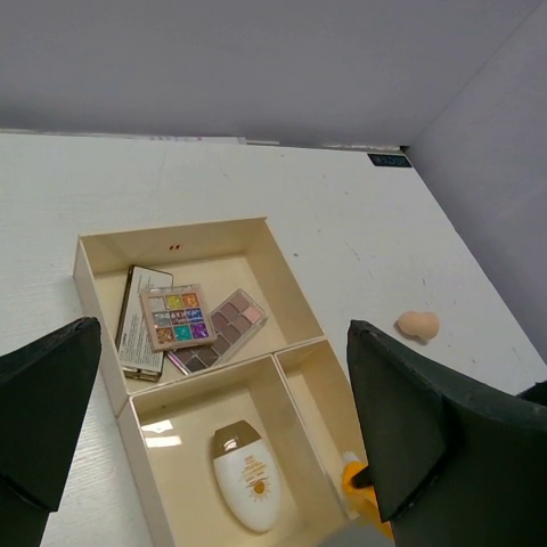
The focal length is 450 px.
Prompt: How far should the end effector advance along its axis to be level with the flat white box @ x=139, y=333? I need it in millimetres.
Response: 168 millimetres

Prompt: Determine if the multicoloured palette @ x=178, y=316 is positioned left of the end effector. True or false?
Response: true

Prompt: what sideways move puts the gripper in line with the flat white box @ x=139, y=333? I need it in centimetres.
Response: 9.8 centimetres left

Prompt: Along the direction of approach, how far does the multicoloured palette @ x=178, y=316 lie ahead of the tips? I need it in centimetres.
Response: 19.4 centimetres

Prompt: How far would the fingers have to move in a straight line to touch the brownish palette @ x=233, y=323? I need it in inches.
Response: 14.8 inches

